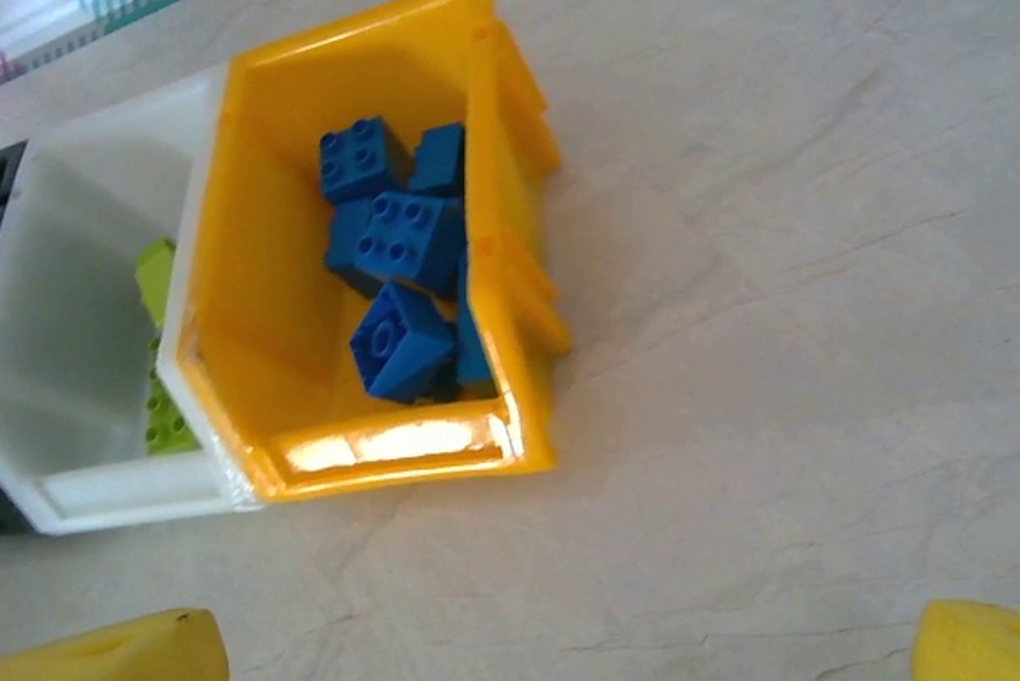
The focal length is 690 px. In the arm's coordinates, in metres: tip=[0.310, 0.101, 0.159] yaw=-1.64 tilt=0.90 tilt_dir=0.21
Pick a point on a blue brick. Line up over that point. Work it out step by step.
Blue brick: at (412, 241)
Spot straight below the gripper: (716, 657)
Gap right in the picture ≈ -0.089 m
Gap up in the picture ≈ 0.143 m
Picture right, in the arm's axes = (cos(yaw), sin(yaw)) = (cos(-1.64), sin(-1.64)) = (-0.069, -0.998)
Picture up, in the arm's axes = (-sin(yaw), cos(yaw)) = (0.998, -0.069)
Move = gap right × picture right + gap up × picture up = -0.089 × (-0.069, -0.998) + 0.143 × (0.998, -0.069) = (0.149, 0.079) m
Target = tip + move = (0.310, 0.101) + (0.149, 0.079) = (0.459, 0.180) m
Length of the move = √(0.149² + 0.079²) = 0.169 m
Lined up to begin with (within 0.02 m)? 0.169 ≥ 0.02, so no
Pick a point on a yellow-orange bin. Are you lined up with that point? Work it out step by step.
Yellow-orange bin: at (428, 60)
Spot straight below the gripper: (716, 657)
Gap right in the picture ≈ -0.089 m
Gap up in the picture ≈ 0.231 m
Picture right, in the arm's axes = (cos(yaw), sin(yaw)) = (cos(-1.64), sin(-1.64)) = (-0.069, -0.998)
Picture up, in the arm's axes = (-sin(yaw), cos(yaw)) = (0.998, -0.069)
Move = gap right × picture right + gap up × picture up = -0.089 × (-0.069, -0.998) + 0.231 × (0.998, -0.069) = (0.237, 0.073) m
Target = tip + move = (0.310, 0.101) + (0.237, 0.073) = (0.547, 0.174) m
Length of the move = √(0.237² + 0.073²) = 0.248 m
Lined up (within 0.02 m)? 0.248 ≥ 0.02, so no
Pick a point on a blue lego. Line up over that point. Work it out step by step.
Blue lego: at (405, 342)
Spot straight below the gripper: (716, 657)
Gap right in the picture ≈ -0.088 m
Gap up in the picture ≈ 0.101 m
Picture right, in the arm's axes = (cos(yaw), sin(yaw)) = (cos(-1.64), sin(-1.64)) = (-0.069, -0.998)
Picture up, in the arm's axes = (-sin(yaw), cos(yaw)) = (0.998, -0.069)
Move = gap right × picture right + gap up × picture up = -0.088 × (-0.069, -0.998) + 0.101 × (0.998, -0.069) = (0.107, 0.081) m
Target = tip + move = (0.310, 0.101) + (0.107, 0.081) = (0.417, 0.182) m
Length of the move = √(0.107² + 0.081²) = 0.134 m
Lined up to begin with (within 0.02 m)? 0.134 ≥ 0.02, so no
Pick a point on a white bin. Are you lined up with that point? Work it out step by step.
White bin: at (115, 180)
Spot straight below the gripper: (716, 657)
Gap right in the picture ≈ -0.260 m
Gap up in the picture ≈ 0.217 m
Picture right, in the arm's axes = (cos(yaw), sin(yaw)) = (cos(-1.64), sin(-1.64)) = (-0.069, -0.998)
Picture up, in the arm's axes = (-sin(yaw), cos(yaw)) = (0.998, -0.069)
Move = gap right × picture right + gap up × picture up = -0.260 × (-0.069, -0.998) + 0.217 × (0.998, -0.069) = (0.235, 0.245) m
Target = tip + move = (0.310, 0.101) + (0.235, 0.245) = (0.545, 0.346) m
Length of the move = √(0.235² + 0.245²) = 0.339 m
Lined up (within 0.02 m)? 0.339 ≥ 0.02, so no
